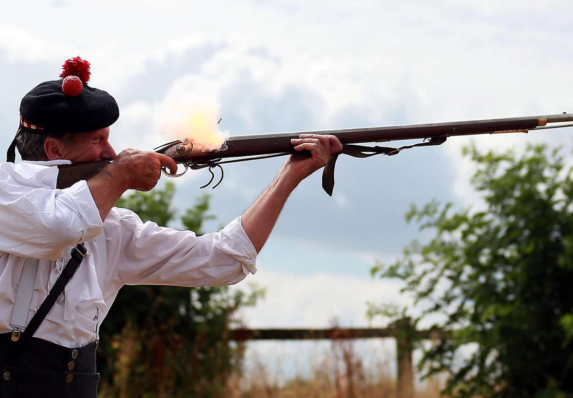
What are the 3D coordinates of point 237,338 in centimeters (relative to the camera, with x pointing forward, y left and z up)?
(1092, 67, -192)

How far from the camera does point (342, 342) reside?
11154mm

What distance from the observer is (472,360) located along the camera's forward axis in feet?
28.5

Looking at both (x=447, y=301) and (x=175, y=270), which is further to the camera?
(x=447, y=301)

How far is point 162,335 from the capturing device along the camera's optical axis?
10.3 m

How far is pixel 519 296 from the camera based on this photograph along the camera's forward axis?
8.39 metres

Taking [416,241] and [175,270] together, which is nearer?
[175,270]

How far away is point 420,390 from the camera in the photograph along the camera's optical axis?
10.7m

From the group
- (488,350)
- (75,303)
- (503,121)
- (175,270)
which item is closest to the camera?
(75,303)

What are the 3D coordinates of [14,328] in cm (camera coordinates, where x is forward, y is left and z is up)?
(330, 114, -54)

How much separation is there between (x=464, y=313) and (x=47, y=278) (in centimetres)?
622

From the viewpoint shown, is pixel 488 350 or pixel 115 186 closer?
pixel 115 186

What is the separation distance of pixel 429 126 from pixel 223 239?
1.49m

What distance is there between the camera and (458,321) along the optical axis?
8.81m

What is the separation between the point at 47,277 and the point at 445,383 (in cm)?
640

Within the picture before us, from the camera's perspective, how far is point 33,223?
10.5 feet

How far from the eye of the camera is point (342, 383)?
1088 centimetres

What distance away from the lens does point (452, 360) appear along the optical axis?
8881mm

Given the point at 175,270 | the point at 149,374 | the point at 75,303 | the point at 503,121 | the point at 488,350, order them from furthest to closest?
the point at 149,374, the point at 488,350, the point at 503,121, the point at 175,270, the point at 75,303

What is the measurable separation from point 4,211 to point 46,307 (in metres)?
0.43

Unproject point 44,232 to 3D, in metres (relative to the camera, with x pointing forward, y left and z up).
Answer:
(3.19, 0.97, -0.13)

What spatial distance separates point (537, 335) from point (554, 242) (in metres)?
1.00

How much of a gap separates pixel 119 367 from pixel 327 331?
3070mm
